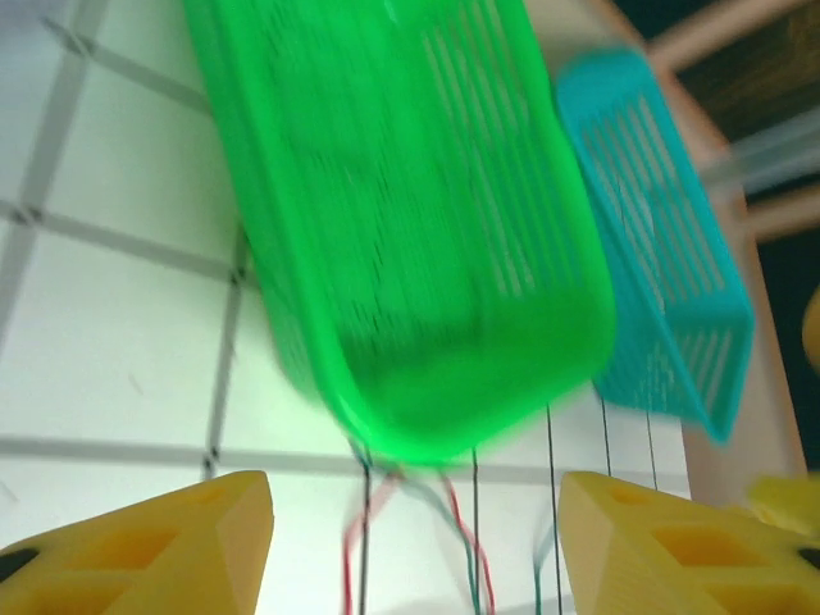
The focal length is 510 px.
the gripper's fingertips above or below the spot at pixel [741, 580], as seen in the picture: above
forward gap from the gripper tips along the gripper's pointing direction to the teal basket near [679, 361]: 0.287 meters
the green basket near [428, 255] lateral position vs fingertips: 0.013 meters right
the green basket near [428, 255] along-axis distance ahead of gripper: 0.303 meters
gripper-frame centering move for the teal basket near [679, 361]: 0.222 meters right; 0.151 meters down
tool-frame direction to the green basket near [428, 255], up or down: down
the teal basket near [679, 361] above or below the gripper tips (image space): above
